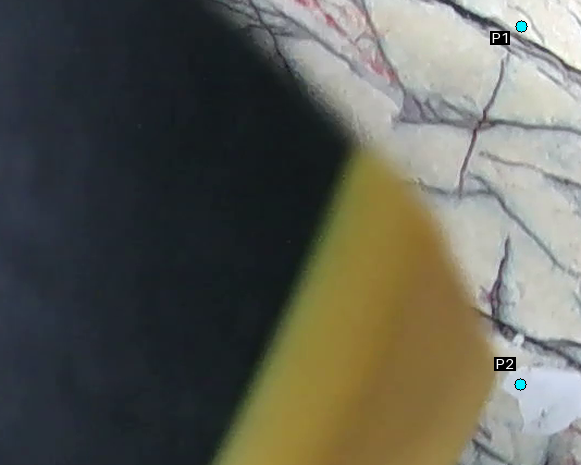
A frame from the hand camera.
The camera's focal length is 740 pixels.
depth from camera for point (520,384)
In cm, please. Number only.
24
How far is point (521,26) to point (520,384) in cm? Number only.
16
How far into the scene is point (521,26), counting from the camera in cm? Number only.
31
